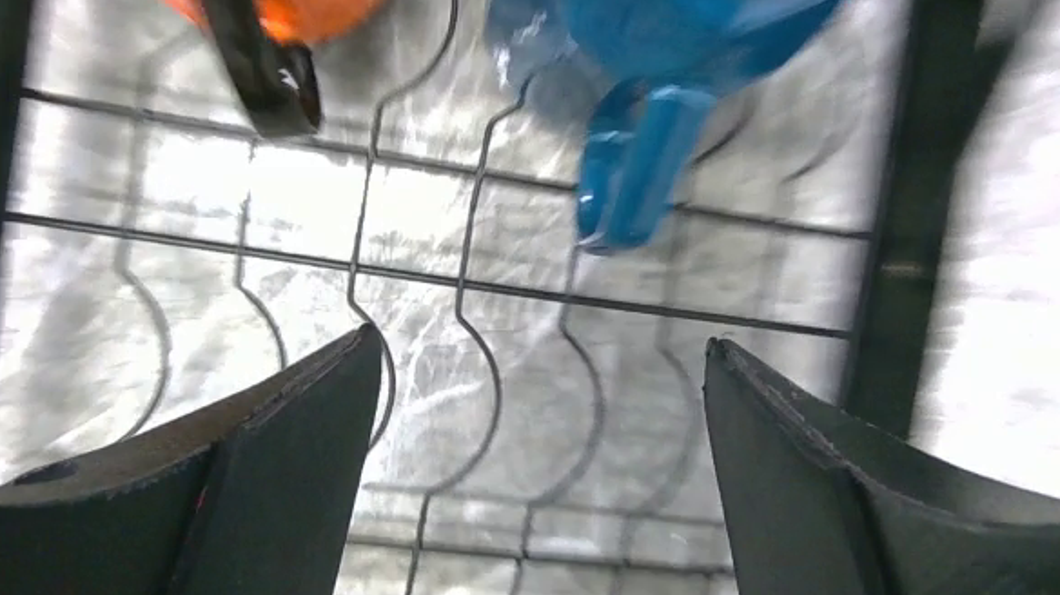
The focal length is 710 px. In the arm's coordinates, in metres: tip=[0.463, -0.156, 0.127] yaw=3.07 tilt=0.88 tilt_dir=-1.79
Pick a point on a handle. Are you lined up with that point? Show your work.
Handle: at (274, 80)
Going straight down, the gripper lands at: (499, 310)
Gap right in the picture ≈ -0.061 m
Gap up in the picture ≈ 0.061 m
Picture right, in the arm's axes = (cos(yaw), sin(yaw)) = (cos(3.07), sin(3.07)) = (-0.997, 0.072)
Picture up, in the arm's axes = (-sin(yaw), cos(yaw)) = (-0.072, -0.997)
Move = gap right × picture right + gap up × picture up = -0.061 × (-0.997, 0.072) + 0.061 × (-0.072, -0.997) = (0.056, -0.065) m
New position = tip + move = (0.463, -0.156) + (0.056, -0.065) = (0.519, -0.221) m
Distance to move = √(0.056² + (-0.065)²) = 0.086 m
Lined up (within 0.02 m)? 0.086 ≥ 0.02, so no
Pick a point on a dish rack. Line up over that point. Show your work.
Dish rack: at (538, 514)
Going straight down, the gripper lands at: (499, 310)
Gap right in the picture ≈ 0.016 m
Gap up in the picture ≈ -0.077 m
Picture right, in the arm's axes = (cos(yaw), sin(yaw)) = (cos(3.07), sin(3.07)) = (-0.997, 0.072)
Picture up, in the arm's axes = (-sin(yaw), cos(yaw)) = (-0.072, -0.997)
Move = gap right × picture right + gap up × picture up = 0.016 × (-0.997, 0.072) + (-0.077) × (-0.072, -0.997) = (-0.010, 0.078) m
New position = tip + move = (0.463, -0.156) + (-0.010, 0.078) = (0.453, -0.078) m
Distance to move = √((-0.010)² + 0.078²) = 0.079 m
Lined up before moving (within 0.02 m)? 0.079 ≥ 0.02, so no
